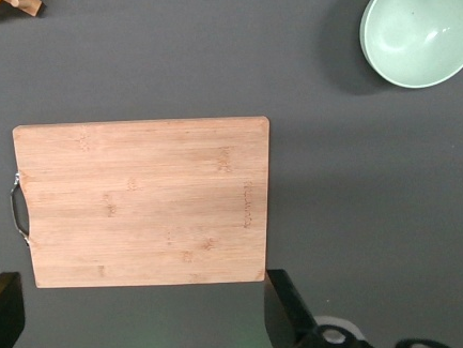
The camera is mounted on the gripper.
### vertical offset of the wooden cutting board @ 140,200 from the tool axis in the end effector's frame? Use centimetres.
5.4 cm down

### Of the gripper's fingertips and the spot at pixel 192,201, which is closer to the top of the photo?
the spot at pixel 192,201

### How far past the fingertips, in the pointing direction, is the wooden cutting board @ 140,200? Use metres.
~0.394 m

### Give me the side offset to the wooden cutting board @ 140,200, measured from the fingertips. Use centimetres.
3.2 cm left

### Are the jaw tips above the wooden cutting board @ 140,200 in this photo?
no

